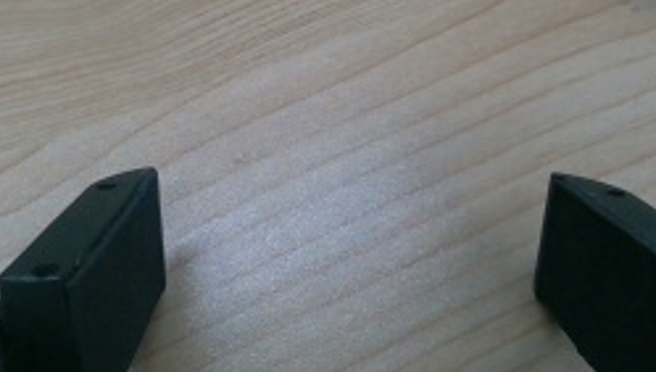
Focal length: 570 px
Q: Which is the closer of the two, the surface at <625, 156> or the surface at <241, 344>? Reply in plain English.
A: It looks like the surface at <241, 344> is nearer.
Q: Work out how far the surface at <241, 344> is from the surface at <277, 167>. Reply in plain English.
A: They're about 3.6 cm apart.
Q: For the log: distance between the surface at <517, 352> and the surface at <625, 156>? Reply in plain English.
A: They're about 5.0 cm apart.
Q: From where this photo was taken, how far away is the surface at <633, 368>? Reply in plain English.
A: Somewhere near 7.4 cm.
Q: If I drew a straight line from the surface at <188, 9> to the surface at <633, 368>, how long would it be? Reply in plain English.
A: The distance is about 11.5 cm.
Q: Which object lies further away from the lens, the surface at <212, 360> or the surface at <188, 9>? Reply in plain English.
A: Farther: the surface at <188, 9>
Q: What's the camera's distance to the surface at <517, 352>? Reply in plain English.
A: Depth: 10.2 cm.
